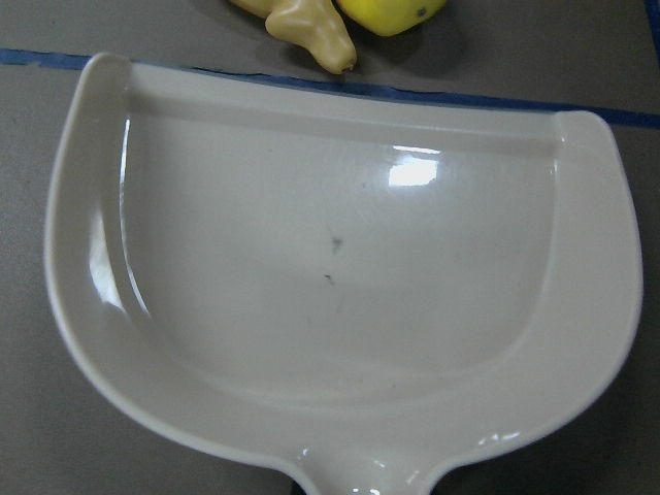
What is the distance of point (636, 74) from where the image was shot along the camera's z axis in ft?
0.923

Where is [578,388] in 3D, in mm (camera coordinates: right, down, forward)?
(98, 55, 190)

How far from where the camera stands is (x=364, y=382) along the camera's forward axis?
20.6 cm

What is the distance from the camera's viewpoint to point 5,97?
238 mm

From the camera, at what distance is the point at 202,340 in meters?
0.207

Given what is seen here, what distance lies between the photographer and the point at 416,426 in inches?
7.37

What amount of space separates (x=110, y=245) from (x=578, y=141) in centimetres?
23.3

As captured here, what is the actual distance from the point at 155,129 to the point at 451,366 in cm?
18.0

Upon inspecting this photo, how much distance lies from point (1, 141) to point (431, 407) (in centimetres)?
23.4

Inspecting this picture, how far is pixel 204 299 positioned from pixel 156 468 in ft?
0.230

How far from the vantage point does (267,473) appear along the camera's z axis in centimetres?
19.3

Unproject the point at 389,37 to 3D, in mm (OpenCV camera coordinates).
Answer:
(33, -121, 272)

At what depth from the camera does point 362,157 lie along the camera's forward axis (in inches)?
9.40

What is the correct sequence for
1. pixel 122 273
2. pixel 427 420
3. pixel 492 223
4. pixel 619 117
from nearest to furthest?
1. pixel 427 420
2. pixel 122 273
3. pixel 492 223
4. pixel 619 117

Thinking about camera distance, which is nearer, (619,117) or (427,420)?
(427,420)

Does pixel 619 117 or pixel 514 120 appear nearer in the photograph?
pixel 514 120

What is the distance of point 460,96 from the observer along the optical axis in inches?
10.38

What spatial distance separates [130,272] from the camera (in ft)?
0.703

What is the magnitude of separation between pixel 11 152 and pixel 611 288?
11.23 inches

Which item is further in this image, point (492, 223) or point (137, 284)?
point (492, 223)

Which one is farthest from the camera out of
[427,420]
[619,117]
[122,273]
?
[619,117]

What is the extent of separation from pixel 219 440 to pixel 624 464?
0.175 meters

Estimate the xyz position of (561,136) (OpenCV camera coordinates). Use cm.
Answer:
(11.9, -5.9, 24.8)
